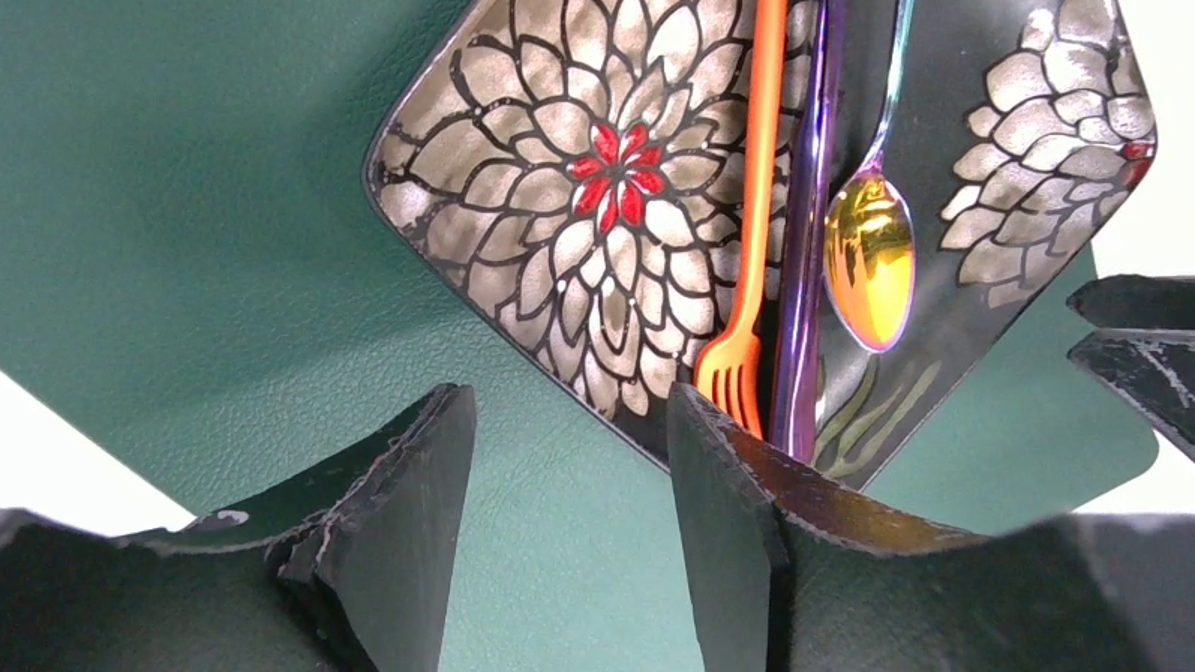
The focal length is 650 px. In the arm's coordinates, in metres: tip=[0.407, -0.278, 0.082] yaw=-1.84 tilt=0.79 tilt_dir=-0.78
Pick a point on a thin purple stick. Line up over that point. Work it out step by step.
Thin purple stick: at (792, 423)
Going straight down, the gripper lands at: (541, 379)
Offset right in the image ≈ 0.082 m
Offset up in the image ≈ -0.024 m
Image right, in the arm's axes = (cos(yaw), sin(yaw)) = (cos(-1.84), sin(-1.84)) = (-0.266, -0.964)
Image up, in the arm's axes = (-sin(yaw), cos(yaw)) = (0.964, -0.266)
Move = offset right × image right + offset up × image up = 0.082 × (-0.266, -0.964) + (-0.024) × (0.964, -0.266) = (-0.045, -0.073) m
Target = tip + move = (0.407, -0.278) + (-0.045, -0.073) = (0.362, -0.351) m
Length of the move = √((-0.045)² + (-0.073)²) = 0.086 m
Lined up before the move (within 0.02 m)? 0.086 ≥ 0.02, so no
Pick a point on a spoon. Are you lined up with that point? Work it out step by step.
Spoon: at (867, 251)
Going straight down, the gripper lands at: (541, 379)
Offset right in the image ≈ 0.102 m
Offset up in the image ≈ 0.028 m
Image right, in the arm's axes = (cos(yaw), sin(yaw)) = (cos(-1.84), sin(-1.84)) = (-0.266, -0.964)
Image up, in the arm's axes = (-sin(yaw), cos(yaw)) = (0.964, -0.266)
Move = offset right × image right + offset up × image up = 0.102 × (-0.266, -0.964) + 0.028 × (0.964, -0.266) = (0.000, -0.106) m
Target = tip + move = (0.407, -0.278) + (0.000, -0.106) = (0.407, -0.384) m
Length of the move = √(0.000² + (-0.106)²) = 0.106 m
Lined up (within 0.02 m)? 0.106 ≥ 0.02, so no
